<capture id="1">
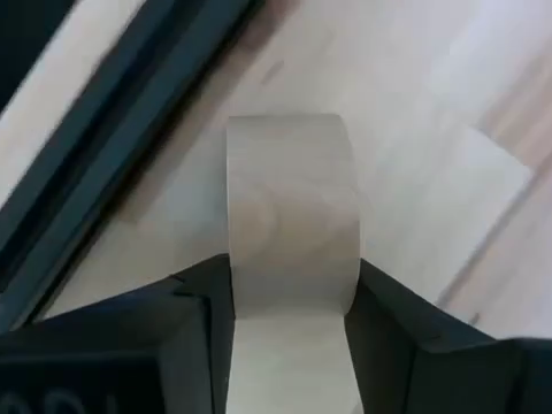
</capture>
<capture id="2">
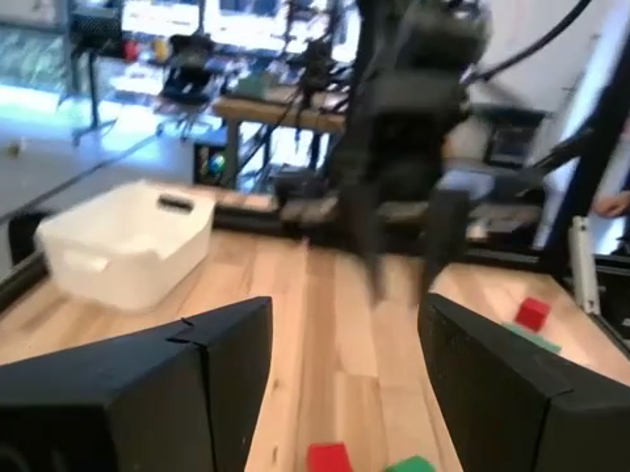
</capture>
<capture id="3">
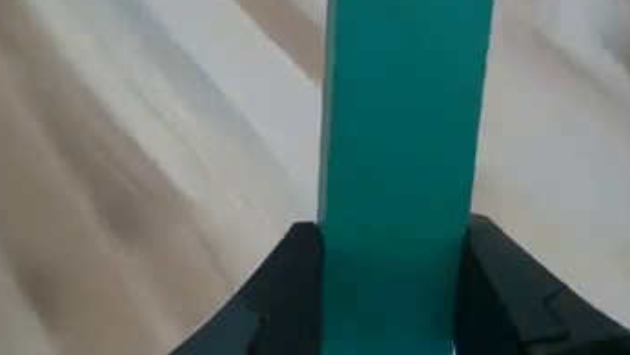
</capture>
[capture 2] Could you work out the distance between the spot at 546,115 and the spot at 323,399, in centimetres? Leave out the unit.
492.8
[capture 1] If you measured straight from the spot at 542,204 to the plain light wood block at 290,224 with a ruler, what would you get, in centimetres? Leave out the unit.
7.5
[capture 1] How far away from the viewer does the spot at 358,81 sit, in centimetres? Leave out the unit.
10.5
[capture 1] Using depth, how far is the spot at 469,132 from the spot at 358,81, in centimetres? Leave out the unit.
3.4
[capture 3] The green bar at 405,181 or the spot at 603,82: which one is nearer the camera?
green bar at 405,181
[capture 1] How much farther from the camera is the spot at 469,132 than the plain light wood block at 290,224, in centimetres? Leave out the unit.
2.1
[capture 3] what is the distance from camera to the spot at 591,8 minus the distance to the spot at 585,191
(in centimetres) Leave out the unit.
6.6
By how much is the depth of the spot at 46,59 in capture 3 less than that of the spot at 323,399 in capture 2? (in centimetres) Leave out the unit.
8.0
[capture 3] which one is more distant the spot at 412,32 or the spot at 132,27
spot at 132,27
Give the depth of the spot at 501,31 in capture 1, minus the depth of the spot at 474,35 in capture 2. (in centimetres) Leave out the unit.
-18.7
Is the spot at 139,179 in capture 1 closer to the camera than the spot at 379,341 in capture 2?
yes
